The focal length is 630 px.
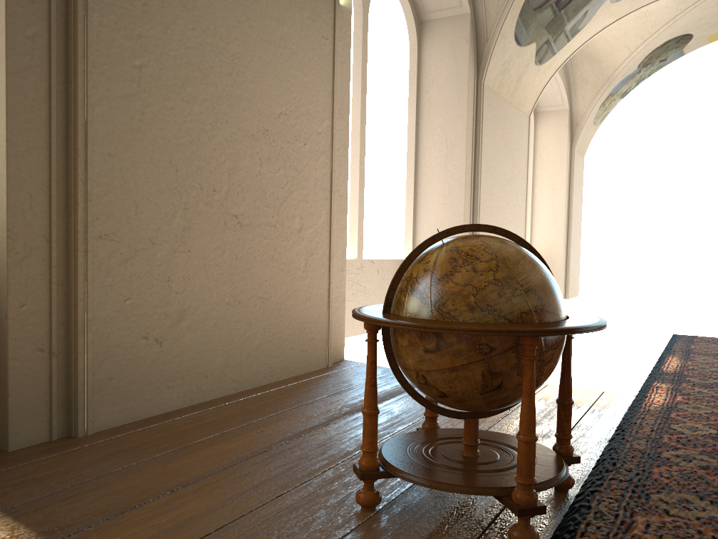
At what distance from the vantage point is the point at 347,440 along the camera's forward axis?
4254mm

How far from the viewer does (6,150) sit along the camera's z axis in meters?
3.82

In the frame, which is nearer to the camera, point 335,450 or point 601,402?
point 335,450

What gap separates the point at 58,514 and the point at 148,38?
3274 mm

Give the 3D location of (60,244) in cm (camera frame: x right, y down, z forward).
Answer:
(-196, -16, 414)

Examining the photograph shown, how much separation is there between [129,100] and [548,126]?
15.1 metres

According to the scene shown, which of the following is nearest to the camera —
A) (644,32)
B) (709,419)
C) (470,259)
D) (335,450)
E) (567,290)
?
(470,259)

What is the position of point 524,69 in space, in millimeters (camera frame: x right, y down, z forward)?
(3189, -3845, 12247)

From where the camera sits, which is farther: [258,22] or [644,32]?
[644,32]

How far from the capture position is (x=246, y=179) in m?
5.61

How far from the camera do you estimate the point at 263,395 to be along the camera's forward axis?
5509 mm

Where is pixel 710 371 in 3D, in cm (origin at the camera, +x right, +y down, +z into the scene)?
(392, 113, 704)

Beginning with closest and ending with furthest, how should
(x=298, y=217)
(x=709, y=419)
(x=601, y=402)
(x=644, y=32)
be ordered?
(x=709, y=419), (x=601, y=402), (x=298, y=217), (x=644, y=32)

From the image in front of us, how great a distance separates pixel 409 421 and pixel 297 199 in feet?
8.52

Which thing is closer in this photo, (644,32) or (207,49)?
(207,49)

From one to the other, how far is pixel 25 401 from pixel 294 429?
1.75 m

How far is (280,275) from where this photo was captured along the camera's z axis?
6090 mm

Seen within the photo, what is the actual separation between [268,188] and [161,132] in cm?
134

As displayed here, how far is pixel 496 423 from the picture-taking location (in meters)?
4.81

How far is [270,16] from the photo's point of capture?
5826 mm

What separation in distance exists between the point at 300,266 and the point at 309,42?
2246 millimetres

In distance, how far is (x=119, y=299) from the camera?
4457 millimetres

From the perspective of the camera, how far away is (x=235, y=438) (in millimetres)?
4258
